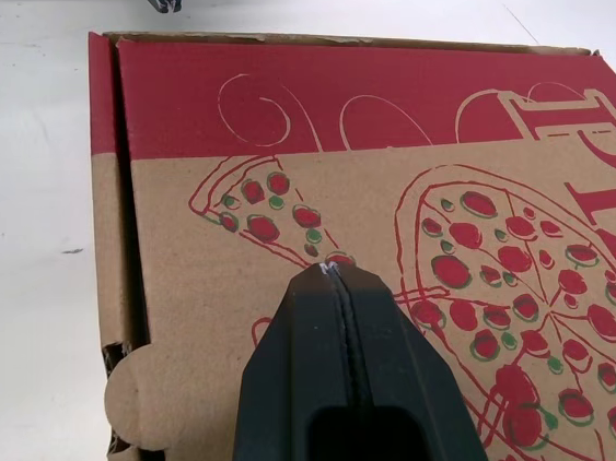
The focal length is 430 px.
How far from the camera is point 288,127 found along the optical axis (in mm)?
130

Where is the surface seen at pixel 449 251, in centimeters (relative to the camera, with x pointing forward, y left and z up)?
(12.2, -4.0, -0.6)

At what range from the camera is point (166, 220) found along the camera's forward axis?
0.341 ft

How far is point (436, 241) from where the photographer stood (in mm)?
123

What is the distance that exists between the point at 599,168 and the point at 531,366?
8.9 cm

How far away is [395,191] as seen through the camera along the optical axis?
128 mm

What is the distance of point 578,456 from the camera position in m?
0.100

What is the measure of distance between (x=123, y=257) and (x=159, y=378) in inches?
1.12

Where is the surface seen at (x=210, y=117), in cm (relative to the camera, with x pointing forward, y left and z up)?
(12.4, 2.8, 3.3)

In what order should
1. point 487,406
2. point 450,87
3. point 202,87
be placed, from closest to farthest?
point 487,406, point 202,87, point 450,87

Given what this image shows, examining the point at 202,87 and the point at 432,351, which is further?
the point at 202,87

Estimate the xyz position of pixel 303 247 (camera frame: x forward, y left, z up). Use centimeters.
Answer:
(11.1, 0.1, -0.4)

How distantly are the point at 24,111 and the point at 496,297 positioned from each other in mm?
211

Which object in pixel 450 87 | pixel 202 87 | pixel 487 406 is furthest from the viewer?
pixel 450 87

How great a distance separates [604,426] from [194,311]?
103mm

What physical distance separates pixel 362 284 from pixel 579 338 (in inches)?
2.96

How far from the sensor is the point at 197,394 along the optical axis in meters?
0.086

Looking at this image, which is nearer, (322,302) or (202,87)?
(322,302)

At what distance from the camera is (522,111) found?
6.45 inches

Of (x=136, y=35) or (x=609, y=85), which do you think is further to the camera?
(x=609, y=85)

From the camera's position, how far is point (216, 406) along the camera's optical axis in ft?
0.282

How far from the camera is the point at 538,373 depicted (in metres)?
0.109
